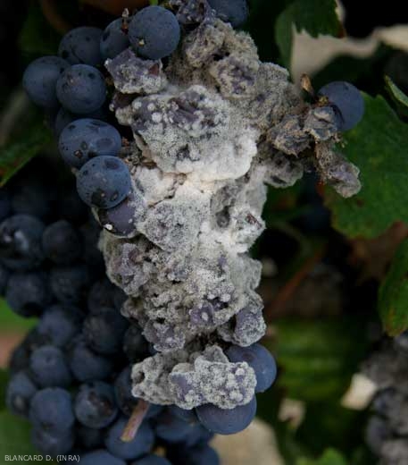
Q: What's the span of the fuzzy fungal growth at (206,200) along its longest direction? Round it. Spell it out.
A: eleven centimetres
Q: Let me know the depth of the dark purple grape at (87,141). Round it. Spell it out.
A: twenty-nine centimetres
